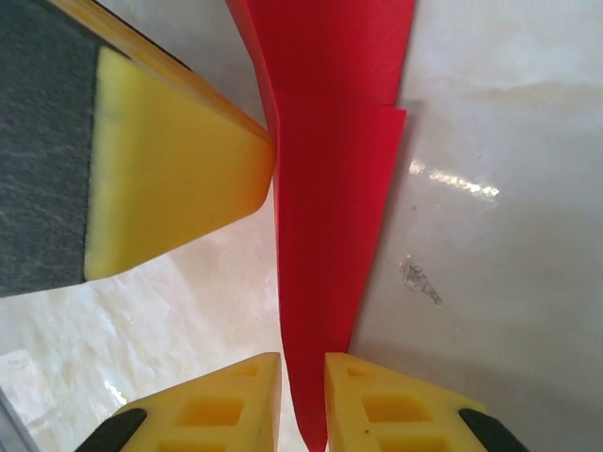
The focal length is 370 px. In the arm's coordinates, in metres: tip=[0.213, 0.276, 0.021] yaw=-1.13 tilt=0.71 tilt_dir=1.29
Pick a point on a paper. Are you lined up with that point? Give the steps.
Paper: at (330, 188)
Spot straight below the gripper: (307, 368)
Gap right in the picture ≈ 0.006 m
Gap up in the picture ≈ 0.046 m
Picture right, in the arm's axes = (cos(yaw), sin(yaw)) = (cos(-1.13), sin(-1.13)) = (0.427, -0.904)
Picture up, in the arm's axes = (-sin(yaw), cos(yaw)) = (0.904, 0.427)
Move = gap right × picture right + gap up × picture up = 0.006 × (0.427, -0.904) + 0.046 × (0.904, 0.427) = (0.044, 0.014) m
Target = tip + move = (0.213, 0.276) + (0.044, 0.014) = (0.257, 0.290) m
Length of the move = √(0.044² + 0.014²) = 0.046 m
Lined up (within 0.02 m)? 0.046 ≥ 0.02, so no
